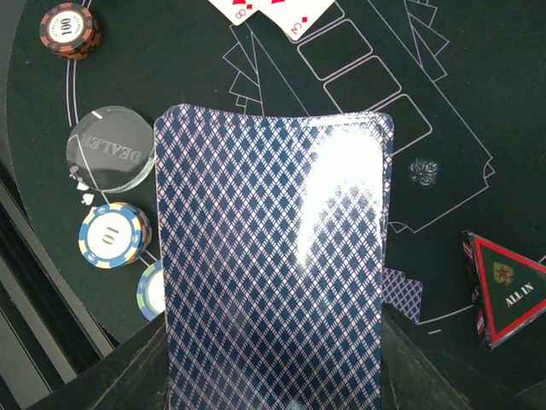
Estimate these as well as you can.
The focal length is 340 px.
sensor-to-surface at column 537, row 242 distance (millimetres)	206
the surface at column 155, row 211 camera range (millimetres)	223
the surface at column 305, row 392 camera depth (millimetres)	81
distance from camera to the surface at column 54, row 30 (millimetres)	239
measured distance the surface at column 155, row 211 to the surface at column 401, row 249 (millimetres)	161
